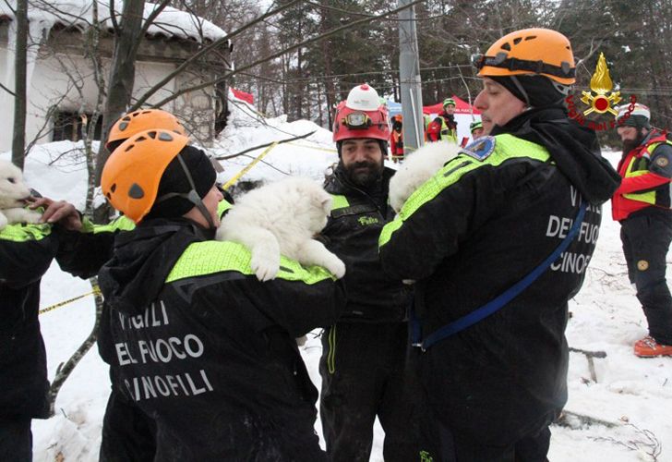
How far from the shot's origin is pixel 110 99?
368cm

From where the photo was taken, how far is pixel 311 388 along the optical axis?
178cm

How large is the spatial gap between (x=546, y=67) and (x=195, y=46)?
9055 millimetres

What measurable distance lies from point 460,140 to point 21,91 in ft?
45.2

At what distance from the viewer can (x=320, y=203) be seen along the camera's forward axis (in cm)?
204

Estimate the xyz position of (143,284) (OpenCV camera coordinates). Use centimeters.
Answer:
(-62, 17, 150)

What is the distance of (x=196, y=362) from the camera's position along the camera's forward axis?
4.99 ft

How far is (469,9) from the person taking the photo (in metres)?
8.59

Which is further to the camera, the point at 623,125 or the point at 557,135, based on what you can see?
the point at 623,125

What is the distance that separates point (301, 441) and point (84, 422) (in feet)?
10.3

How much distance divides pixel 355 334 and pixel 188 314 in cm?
133

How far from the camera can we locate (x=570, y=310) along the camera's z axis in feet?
20.9

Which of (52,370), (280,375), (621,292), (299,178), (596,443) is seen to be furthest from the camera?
(621,292)

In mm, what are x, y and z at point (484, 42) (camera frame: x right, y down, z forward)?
(4687, -5943, 14727)

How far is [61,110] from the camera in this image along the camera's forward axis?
8.38m

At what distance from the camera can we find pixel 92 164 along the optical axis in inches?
151

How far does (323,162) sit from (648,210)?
713 centimetres

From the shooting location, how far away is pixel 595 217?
198 cm

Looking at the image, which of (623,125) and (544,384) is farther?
(623,125)

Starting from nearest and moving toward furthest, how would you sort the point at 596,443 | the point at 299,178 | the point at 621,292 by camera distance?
the point at 299,178 < the point at 596,443 < the point at 621,292

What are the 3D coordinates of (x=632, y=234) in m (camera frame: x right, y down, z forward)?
(3.34, 0.04, 5.25)

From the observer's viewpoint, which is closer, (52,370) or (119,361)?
(119,361)

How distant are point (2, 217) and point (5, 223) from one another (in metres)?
0.03
